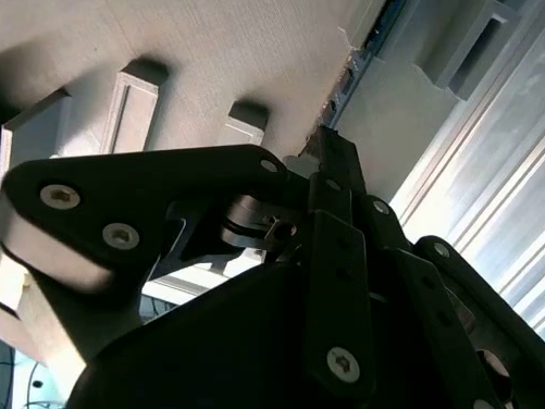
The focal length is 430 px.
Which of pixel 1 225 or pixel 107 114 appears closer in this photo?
pixel 1 225

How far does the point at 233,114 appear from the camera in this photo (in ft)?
0.612

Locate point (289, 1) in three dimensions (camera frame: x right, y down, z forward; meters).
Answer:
(0.007, -0.080, 0.166)

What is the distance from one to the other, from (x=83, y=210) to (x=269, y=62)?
12.1cm

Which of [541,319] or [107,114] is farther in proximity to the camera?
[541,319]

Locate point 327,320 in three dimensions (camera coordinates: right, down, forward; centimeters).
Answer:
(1.0, 2.0, 7.5)

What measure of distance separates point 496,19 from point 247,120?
103 mm

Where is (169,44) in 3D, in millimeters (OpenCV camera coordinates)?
(-43, -67, 179)

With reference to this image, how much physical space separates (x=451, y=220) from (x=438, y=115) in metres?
0.064

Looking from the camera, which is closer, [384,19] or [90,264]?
[90,264]

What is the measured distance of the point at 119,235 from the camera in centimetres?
8.0

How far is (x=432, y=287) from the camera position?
9.3cm

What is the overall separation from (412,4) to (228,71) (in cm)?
8.0

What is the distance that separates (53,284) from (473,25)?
0.484ft

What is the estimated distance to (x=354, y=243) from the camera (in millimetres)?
98

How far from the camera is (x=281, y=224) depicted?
114mm

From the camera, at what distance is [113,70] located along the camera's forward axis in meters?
0.188

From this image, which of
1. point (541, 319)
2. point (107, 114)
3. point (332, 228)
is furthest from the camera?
point (541, 319)

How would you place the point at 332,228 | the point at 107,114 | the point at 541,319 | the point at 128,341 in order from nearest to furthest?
the point at 128,341 < the point at 332,228 < the point at 107,114 < the point at 541,319

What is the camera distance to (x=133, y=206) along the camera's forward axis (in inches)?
3.42

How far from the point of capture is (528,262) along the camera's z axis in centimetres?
23.6

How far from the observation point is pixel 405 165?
0.667 ft
